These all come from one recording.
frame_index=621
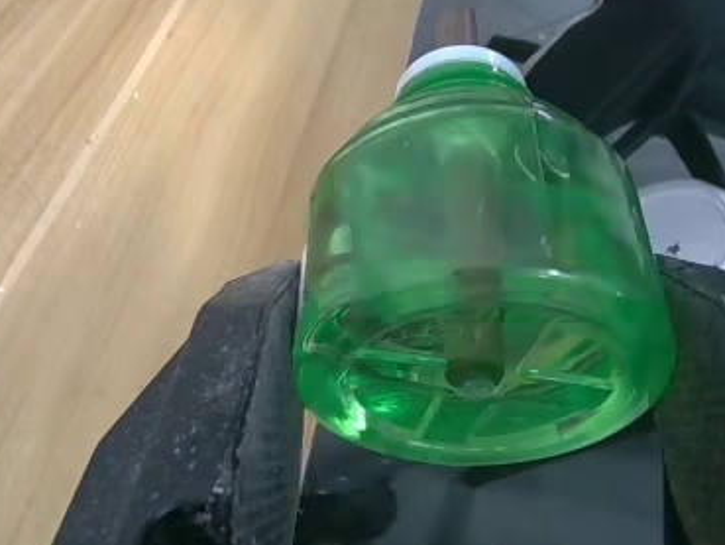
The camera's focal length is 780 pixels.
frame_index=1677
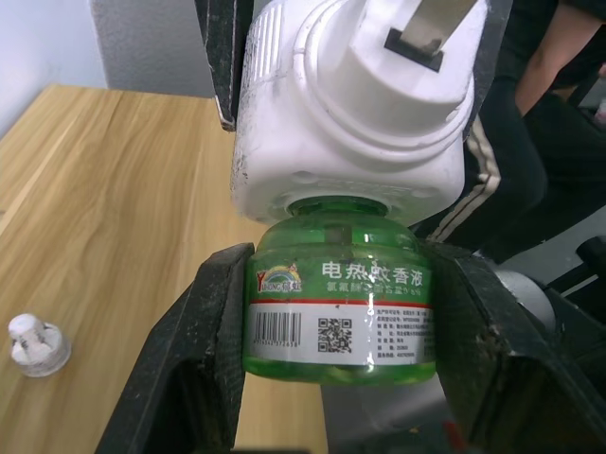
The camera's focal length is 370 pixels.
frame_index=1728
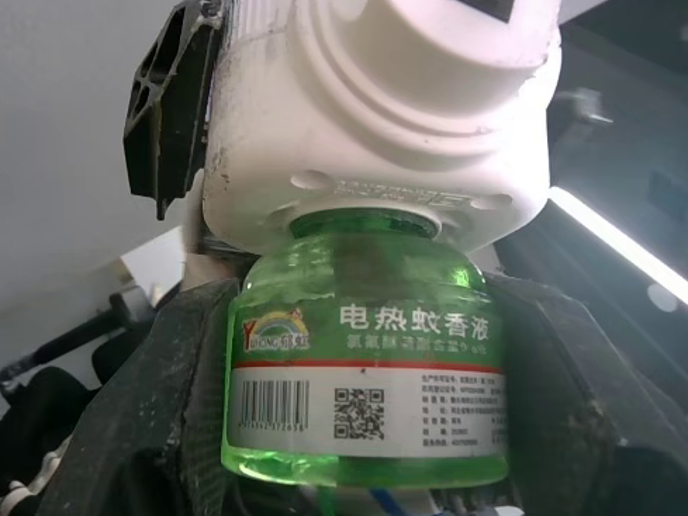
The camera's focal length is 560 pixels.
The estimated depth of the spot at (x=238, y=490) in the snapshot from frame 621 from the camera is 0.063 m.
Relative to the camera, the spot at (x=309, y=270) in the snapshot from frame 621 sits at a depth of 0.086 m.
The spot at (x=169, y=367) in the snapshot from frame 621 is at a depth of 0.074 m.
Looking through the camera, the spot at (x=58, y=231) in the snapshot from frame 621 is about 0.243 m away.
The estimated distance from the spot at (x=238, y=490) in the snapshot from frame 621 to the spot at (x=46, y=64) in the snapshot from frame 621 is 0.254 m.
